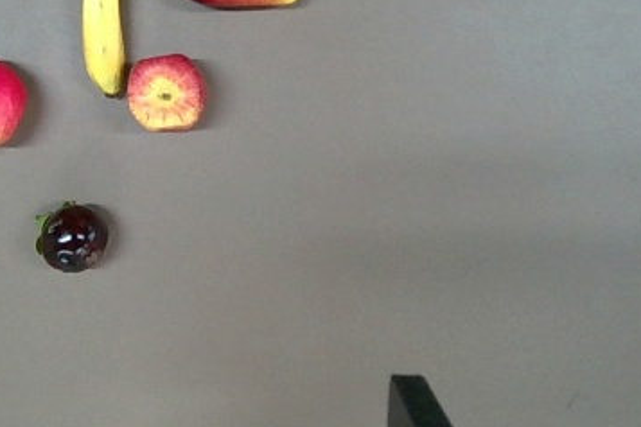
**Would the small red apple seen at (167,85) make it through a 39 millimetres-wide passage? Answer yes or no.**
no

